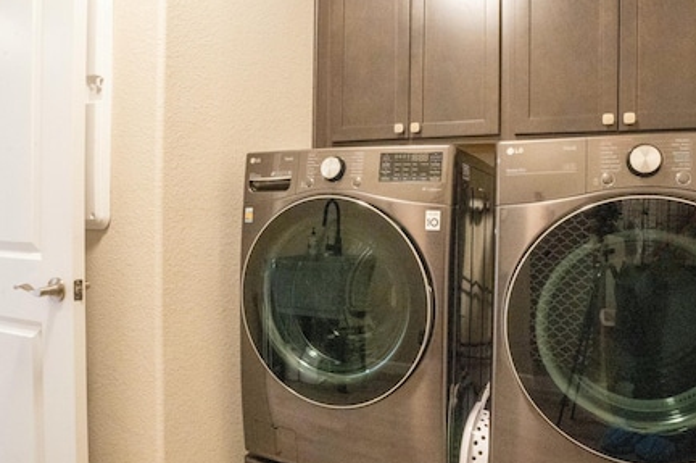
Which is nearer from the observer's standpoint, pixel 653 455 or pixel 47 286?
pixel 653 455

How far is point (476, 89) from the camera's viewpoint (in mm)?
1517

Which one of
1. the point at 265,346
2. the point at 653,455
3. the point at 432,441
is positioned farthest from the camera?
the point at 265,346

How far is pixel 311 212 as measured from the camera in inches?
50.2

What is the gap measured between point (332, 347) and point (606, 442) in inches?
28.6

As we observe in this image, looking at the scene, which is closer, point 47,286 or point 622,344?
point 622,344

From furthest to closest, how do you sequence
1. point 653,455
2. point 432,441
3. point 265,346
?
point 265,346 → point 432,441 → point 653,455

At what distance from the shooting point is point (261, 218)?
1352 mm

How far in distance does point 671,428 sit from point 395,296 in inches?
27.2

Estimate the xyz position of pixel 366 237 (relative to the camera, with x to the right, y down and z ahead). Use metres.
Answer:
(0.06, 0.02, 1.21)

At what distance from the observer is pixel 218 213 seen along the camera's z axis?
1.44 m

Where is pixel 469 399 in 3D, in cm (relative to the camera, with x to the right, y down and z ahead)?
(37, 50, 127)

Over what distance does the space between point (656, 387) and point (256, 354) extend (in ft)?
3.47

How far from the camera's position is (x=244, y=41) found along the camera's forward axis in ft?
4.99

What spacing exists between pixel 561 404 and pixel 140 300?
1.15 meters

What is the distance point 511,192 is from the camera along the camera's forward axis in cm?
102

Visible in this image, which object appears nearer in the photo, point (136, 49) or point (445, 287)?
point (445, 287)

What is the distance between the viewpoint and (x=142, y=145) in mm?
1298

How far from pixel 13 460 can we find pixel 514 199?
1.59 meters

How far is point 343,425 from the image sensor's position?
1.24 metres

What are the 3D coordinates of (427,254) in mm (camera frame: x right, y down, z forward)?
(214, 58, 1109)

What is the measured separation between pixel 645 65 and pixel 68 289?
5.97 ft

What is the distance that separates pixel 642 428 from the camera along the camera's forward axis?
2.92 ft
